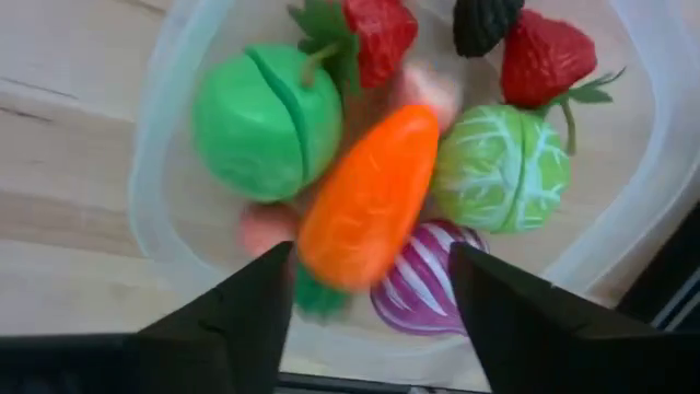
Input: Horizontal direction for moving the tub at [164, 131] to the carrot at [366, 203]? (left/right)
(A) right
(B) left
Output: (A)
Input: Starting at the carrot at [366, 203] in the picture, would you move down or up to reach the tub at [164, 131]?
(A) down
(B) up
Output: (B)
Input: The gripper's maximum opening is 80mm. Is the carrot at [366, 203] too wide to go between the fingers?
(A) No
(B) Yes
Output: (A)
